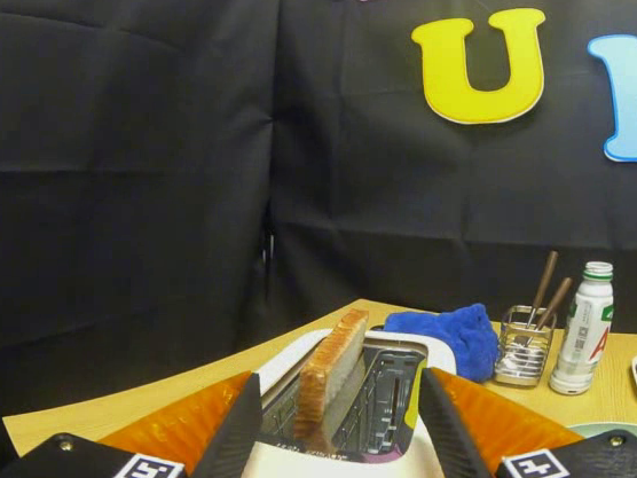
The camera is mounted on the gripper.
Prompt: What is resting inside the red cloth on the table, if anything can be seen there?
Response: The cloth is blue; nothing is visible inside it.

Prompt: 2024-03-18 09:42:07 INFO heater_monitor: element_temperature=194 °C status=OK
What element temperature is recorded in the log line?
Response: The recorded element temperature is 194 °C.

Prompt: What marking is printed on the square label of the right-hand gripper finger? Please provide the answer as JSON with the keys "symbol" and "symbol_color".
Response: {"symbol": "plus sign", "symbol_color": "white"}

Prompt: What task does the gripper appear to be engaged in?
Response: Handling bread at a toaster

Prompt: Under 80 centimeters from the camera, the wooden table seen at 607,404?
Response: Yep.

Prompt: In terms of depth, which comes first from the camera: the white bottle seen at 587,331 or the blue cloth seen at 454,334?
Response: white bottle

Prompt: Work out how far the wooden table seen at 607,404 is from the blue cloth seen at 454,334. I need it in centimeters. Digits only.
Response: 26.3

